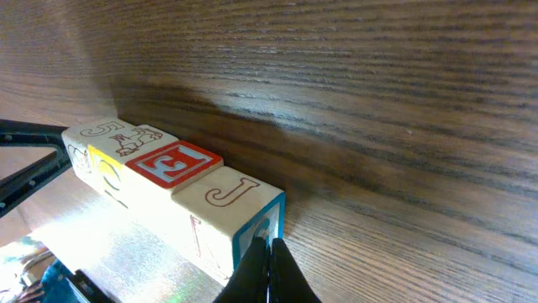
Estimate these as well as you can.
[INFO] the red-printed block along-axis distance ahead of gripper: 2.9 cm
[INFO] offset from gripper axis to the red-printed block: Left: 3.6 cm / up: 1.9 cm
